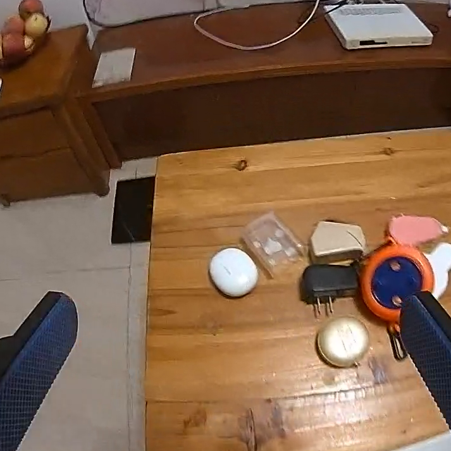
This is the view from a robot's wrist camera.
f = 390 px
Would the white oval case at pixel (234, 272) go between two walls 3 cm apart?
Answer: No
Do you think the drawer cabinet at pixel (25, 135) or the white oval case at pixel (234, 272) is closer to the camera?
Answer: The white oval case
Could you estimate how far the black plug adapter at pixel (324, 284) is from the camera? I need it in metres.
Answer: 0.367 m
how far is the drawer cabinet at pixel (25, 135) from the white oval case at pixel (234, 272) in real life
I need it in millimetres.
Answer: 920 mm
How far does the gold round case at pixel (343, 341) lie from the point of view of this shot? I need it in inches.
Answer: 13.3 in
